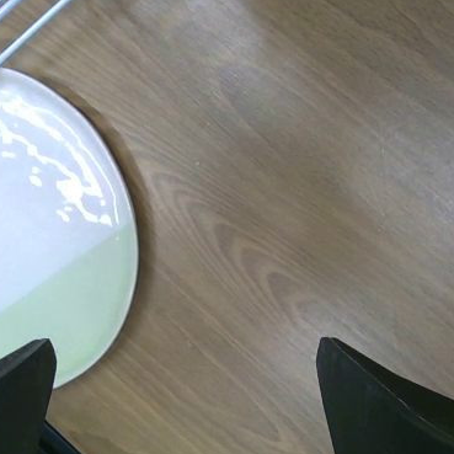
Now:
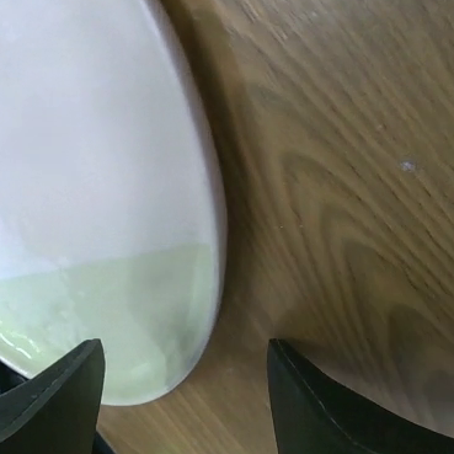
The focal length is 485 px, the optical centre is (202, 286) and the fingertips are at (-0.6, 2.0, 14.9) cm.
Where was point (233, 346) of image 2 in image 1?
[150, 292]
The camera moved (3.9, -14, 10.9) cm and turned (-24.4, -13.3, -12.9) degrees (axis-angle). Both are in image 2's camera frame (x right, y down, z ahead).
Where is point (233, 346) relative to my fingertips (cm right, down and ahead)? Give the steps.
Same point in image 1: (150, 292)
Lens distortion: small
With the camera's turn undone = (150, 292) rotated by (24.4, 13.3, 12.9) degrees = (290, 74)
Disparity in y = 74 − 346 = -272 px
Pixels from centre = 74 − 286 = -212 px
Depth = (focal length × move down − pixels from centre × move ahead) / disparity = (485 × (-14) − (-212) × 10.9) / (-272) = (-6790 − (-2310.8)) / (-272) = -4479.2 / (-272) = 16.5 cm
Right of the camera = (x − centre x) × depth / focal length = (233 − 202) × 16.5 / 485 = 1.1 cm
Down from the camera = (y − centre y) × depth / focal length = (346 − 286) × 16.5 / 485 = 2.0 cm
From the fingertips = (right, down, depth) − fingertips = (1.1, 2.0, 16.5) − (-0.6, 2.0, 14.9) = (1.7, 0.0, 1.6) cm
If I closed now, would that point be between the fingertips? maybe
